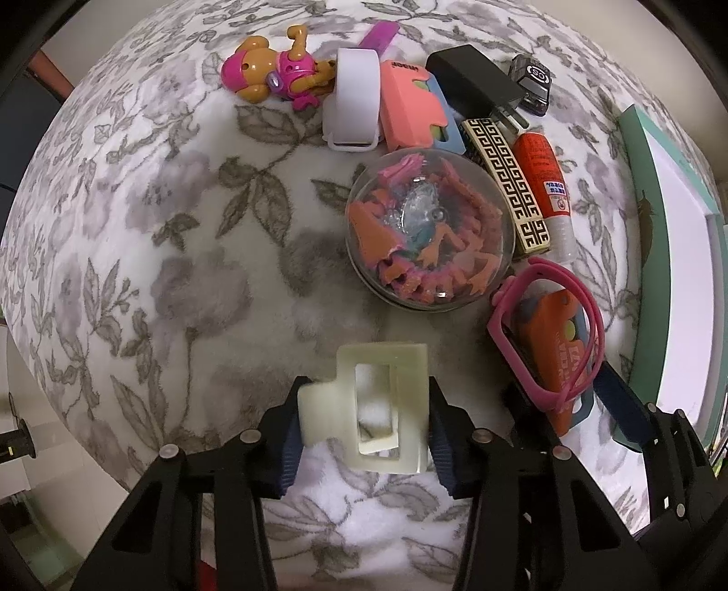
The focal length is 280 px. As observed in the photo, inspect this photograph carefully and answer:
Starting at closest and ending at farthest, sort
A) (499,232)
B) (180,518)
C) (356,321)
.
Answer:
(180,518) → (499,232) → (356,321)

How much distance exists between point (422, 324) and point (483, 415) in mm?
55

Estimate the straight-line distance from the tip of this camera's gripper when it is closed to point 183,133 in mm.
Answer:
198

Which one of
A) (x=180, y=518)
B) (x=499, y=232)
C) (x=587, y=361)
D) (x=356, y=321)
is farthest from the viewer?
(x=356, y=321)

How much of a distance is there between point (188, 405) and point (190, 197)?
11.5cm

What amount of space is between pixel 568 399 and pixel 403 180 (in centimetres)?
11.1

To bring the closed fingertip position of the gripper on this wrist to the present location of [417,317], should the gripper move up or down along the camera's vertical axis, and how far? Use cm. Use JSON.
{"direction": "up", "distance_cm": 3.3}

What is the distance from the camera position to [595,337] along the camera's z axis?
82 millimetres

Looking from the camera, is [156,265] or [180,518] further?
[156,265]

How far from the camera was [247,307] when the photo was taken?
12.4 cm

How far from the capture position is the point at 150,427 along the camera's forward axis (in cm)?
12.0

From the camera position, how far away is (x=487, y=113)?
113mm

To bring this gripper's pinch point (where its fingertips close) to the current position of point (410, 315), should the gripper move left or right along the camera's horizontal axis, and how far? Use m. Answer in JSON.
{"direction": "right", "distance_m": 0.021}

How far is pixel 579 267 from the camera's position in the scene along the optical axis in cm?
12.3

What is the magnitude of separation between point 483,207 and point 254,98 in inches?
5.87

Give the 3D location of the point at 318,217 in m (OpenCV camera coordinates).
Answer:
(-0.021, -0.045, 0.126)

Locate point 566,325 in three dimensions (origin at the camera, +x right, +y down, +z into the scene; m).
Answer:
(0.085, 0.005, 0.095)

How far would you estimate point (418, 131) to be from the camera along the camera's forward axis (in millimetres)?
104

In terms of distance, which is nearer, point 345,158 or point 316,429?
point 316,429

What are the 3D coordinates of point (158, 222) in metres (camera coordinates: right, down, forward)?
(-0.122, -0.054, 0.128)

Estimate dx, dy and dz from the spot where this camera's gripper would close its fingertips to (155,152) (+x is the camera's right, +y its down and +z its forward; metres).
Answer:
(-0.144, -0.146, 0.000)

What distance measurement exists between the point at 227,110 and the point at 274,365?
16.4 centimetres

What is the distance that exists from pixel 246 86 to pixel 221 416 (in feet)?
0.613

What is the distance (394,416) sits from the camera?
0.305ft

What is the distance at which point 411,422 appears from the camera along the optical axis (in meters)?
0.091

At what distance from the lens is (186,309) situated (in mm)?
124
